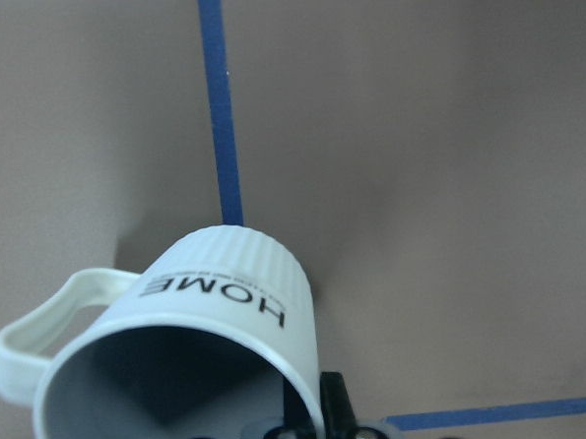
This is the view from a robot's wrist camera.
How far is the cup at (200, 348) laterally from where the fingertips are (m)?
left: 0.050m
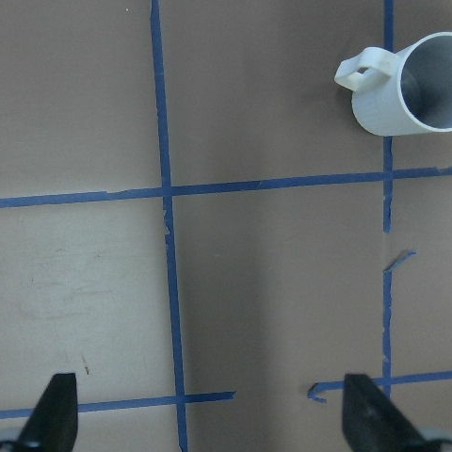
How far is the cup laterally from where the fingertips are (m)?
right: 0.233m
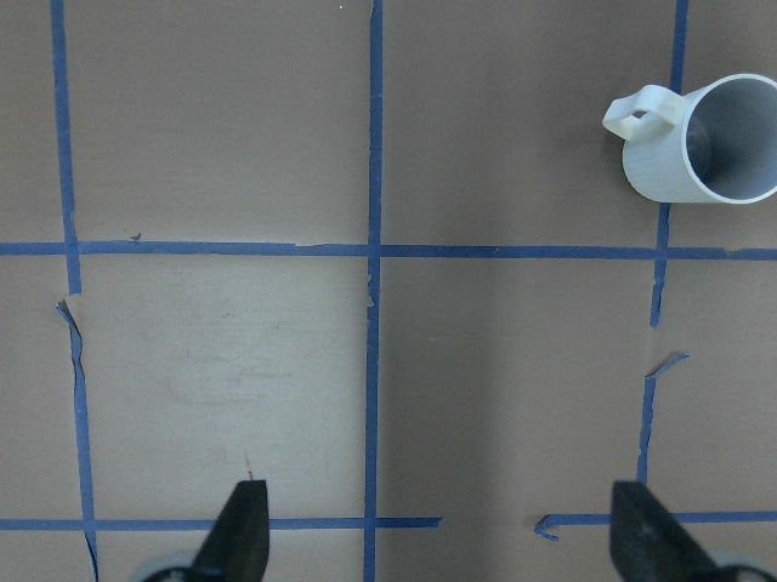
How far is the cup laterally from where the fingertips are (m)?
right: 0.236m
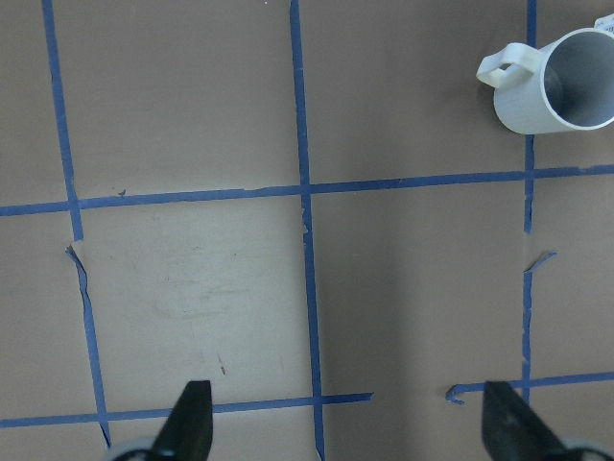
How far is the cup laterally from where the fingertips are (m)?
right: 0.238m
